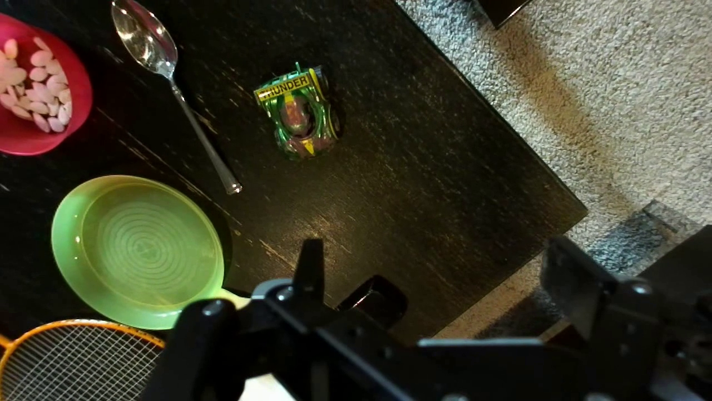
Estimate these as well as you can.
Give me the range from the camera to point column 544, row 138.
About 84.0cm.
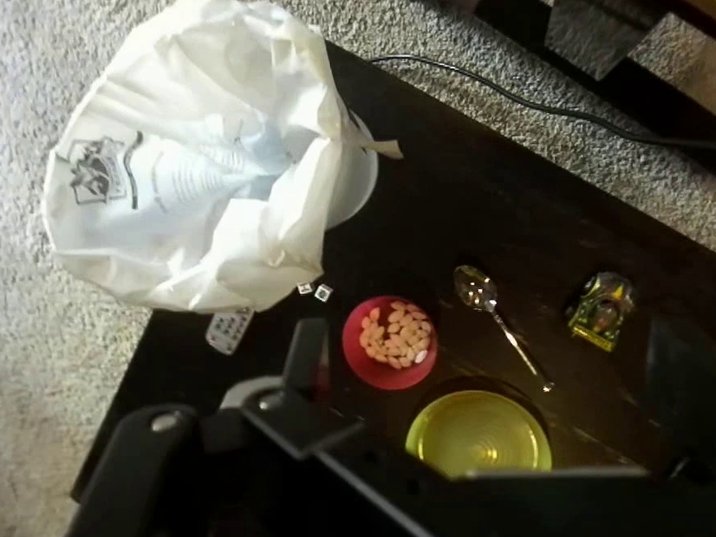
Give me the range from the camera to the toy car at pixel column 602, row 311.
About 69.6cm.
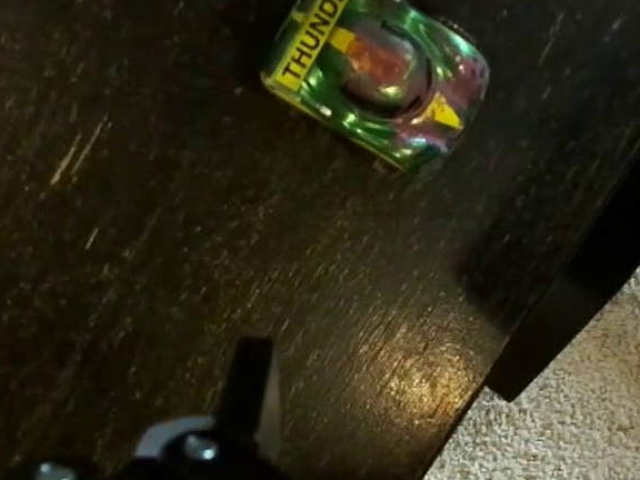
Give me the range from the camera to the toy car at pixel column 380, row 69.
About 27.6cm.
